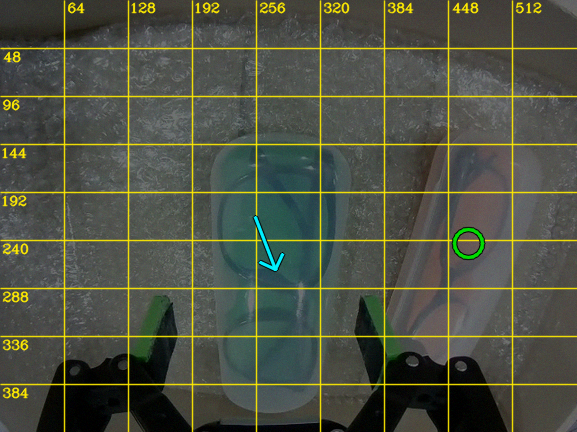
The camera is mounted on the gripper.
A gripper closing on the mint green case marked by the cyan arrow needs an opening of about 6.3 cm.
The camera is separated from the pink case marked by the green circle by 15.2 cm.
